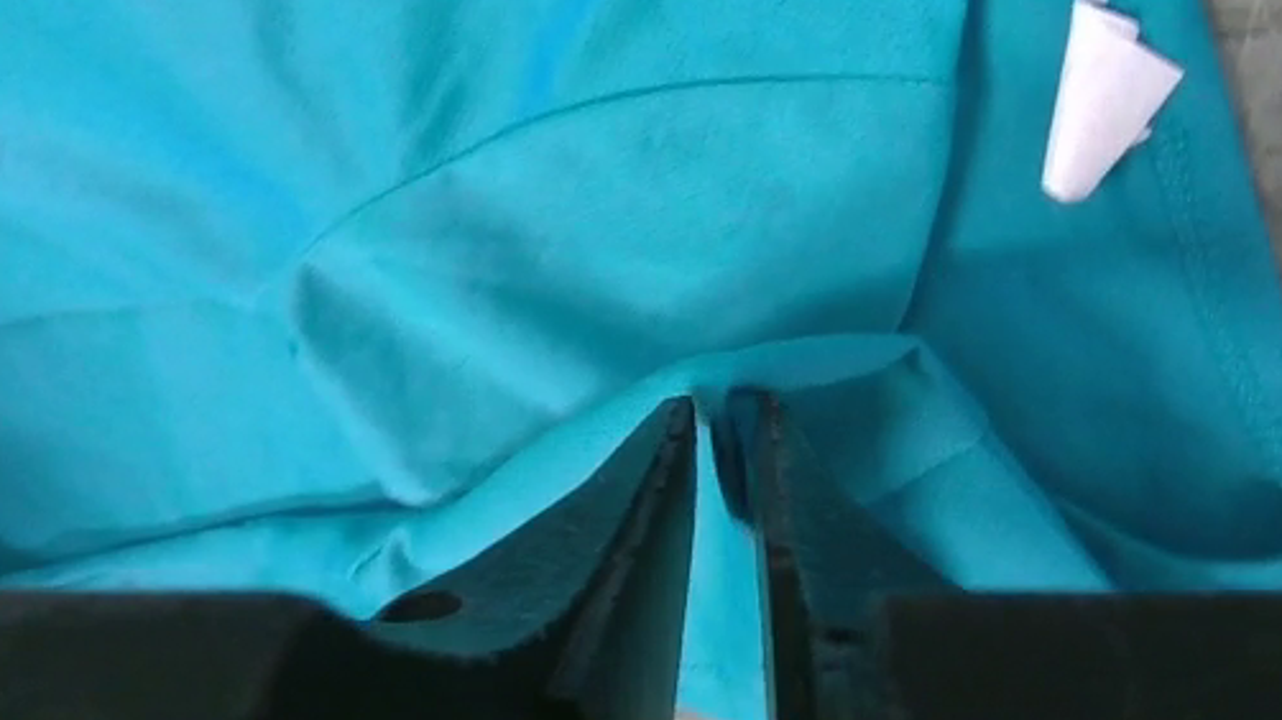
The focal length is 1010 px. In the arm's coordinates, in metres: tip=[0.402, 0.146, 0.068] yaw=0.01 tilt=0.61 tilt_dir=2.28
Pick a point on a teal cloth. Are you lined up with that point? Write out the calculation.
Teal cloth: at (473, 72)
Spot straight below the gripper: (761, 381)
Gap right in the picture: about -0.076 m
Gap up in the picture: about 0.037 m
Picture right, in the arm's axes = (cos(yaw), sin(yaw)) = (cos(0.01), sin(0.01)) = (1.000, 0.010)
Picture up, in the arm's axes = (-sin(yaw), cos(yaw)) = (-0.010, 1.000)
Move = gap right * picture right + gap up * picture up = -0.076 * (1.000, 0.010) + 0.037 * (-0.010, 1.000) = (-0.076, 0.036) m
Goal = tip + move = (0.402, 0.146) + (-0.076, 0.036) = (0.326, 0.182) m
Length of the move = sqrt((-0.076)^2 + 0.036^2) = 0.084 m
Lined up (within 0.02 m)? 0.084 >= 0.02, so no
